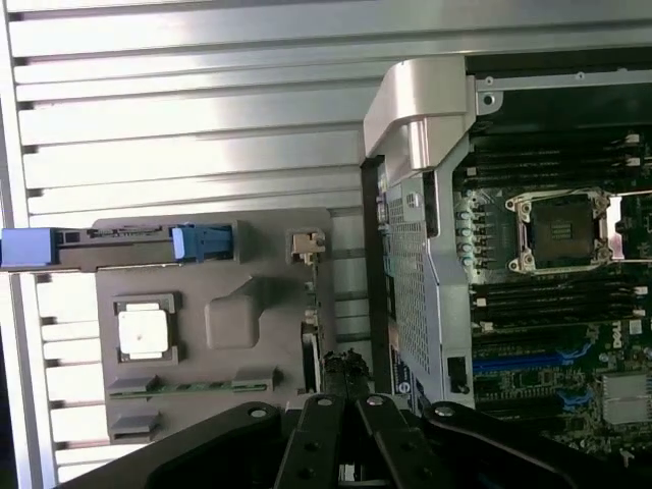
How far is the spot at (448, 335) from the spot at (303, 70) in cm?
roughly 27.6 centimetres

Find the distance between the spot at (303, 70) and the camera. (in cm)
roughly 36.9 centimetres

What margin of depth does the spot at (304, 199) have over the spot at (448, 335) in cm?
roughly 16.3 centimetres

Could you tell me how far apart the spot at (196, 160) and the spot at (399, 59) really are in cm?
roughly 21.1 centimetres

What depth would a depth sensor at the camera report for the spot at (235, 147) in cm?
roughly 37.1 centimetres

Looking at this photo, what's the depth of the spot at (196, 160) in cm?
roughly 37.1 centimetres

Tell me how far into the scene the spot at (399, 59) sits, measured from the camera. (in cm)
roughly 37.0 centimetres

